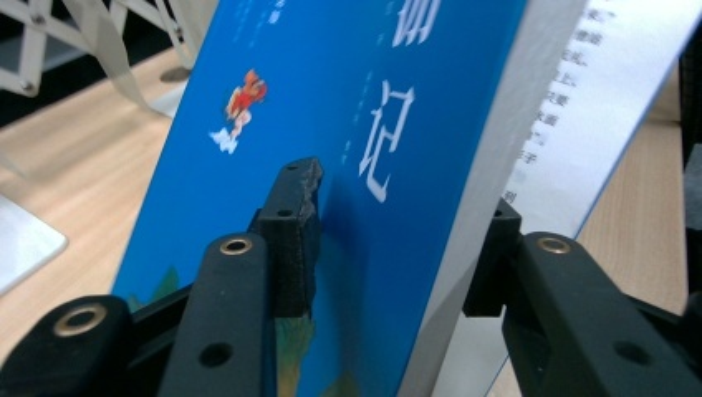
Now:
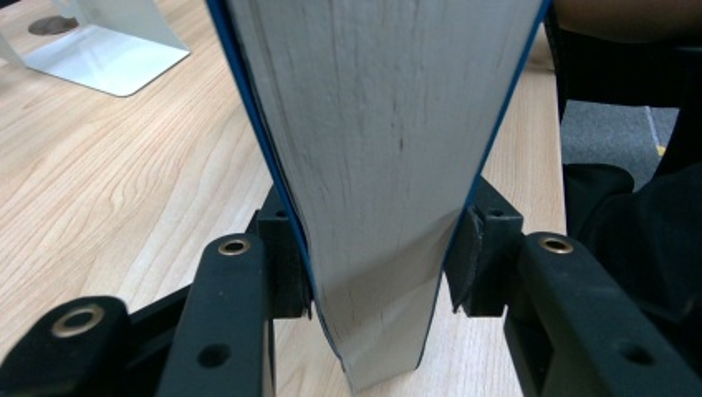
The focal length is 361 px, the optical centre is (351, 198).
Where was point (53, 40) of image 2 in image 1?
[176, 87]
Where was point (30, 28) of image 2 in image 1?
[161, 77]
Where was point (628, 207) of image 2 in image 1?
out of view
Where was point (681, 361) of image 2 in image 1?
on the gripper
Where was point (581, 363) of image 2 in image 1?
on the gripper
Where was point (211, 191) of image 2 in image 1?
hidden
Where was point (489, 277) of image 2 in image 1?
on the gripper
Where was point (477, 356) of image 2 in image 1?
out of view
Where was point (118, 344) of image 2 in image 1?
on the gripper
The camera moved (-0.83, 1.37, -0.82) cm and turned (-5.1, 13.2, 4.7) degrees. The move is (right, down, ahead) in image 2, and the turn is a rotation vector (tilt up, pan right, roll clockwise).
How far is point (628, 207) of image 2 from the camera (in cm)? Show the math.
Same point in image 1: out of view, so can't triangulate
Estimated depth ≈ 29.6 cm
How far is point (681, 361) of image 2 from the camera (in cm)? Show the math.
Same point in image 1: it moves with the camera, so can't triangulate
Estimated depth ≈ 5.0 cm
